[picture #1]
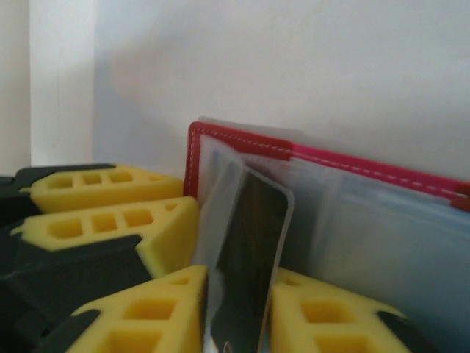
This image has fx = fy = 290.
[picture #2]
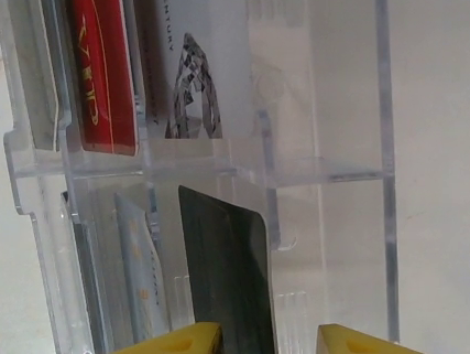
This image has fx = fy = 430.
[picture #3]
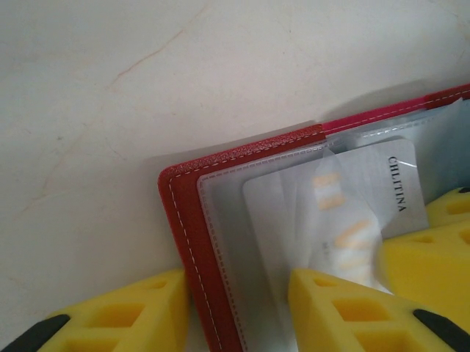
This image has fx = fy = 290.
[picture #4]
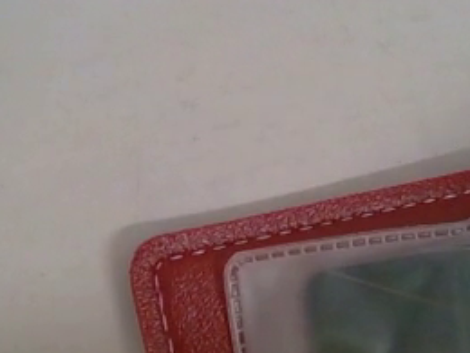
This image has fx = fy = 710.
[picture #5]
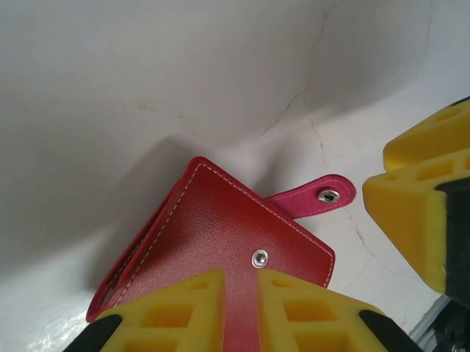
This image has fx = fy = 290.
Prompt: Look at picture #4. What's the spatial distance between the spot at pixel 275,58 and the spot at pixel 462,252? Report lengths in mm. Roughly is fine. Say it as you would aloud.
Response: Thirty-eight millimetres.

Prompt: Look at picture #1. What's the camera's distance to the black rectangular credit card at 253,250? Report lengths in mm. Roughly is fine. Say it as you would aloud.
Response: Eighty-eight millimetres.

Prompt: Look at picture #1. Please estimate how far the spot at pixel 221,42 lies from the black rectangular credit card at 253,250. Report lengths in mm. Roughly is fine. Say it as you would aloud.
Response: Eighty-seven millimetres.

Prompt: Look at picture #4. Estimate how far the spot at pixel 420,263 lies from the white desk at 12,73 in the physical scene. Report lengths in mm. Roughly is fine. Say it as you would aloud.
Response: Sixty-one millimetres.

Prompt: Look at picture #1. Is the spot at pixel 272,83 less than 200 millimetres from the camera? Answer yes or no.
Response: Yes.

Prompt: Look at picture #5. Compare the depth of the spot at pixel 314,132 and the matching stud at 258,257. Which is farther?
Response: The spot at pixel 314,132.

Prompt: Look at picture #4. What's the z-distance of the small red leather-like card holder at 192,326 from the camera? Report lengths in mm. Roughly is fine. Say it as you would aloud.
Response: Ninety-two millimetres.

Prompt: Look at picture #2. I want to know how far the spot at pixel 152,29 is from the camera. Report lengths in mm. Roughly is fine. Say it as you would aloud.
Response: One hundred eight millimetres.

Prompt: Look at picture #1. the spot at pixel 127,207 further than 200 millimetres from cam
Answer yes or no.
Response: No.

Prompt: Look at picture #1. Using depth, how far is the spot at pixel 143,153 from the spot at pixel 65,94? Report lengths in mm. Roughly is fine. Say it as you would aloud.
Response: Two hundred three millimetres.

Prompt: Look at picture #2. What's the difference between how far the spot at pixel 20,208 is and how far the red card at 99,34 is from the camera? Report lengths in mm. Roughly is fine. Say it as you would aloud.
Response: Sixty-one millimetres.

